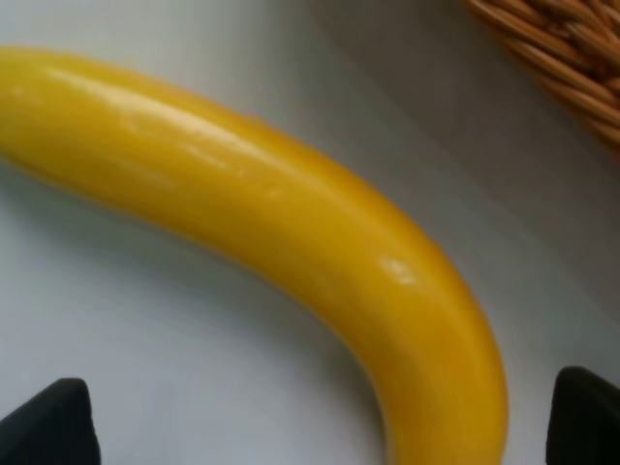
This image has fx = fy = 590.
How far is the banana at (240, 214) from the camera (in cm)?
16.9
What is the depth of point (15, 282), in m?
0.192
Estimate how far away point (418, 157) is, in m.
0.201
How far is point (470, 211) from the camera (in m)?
0.206
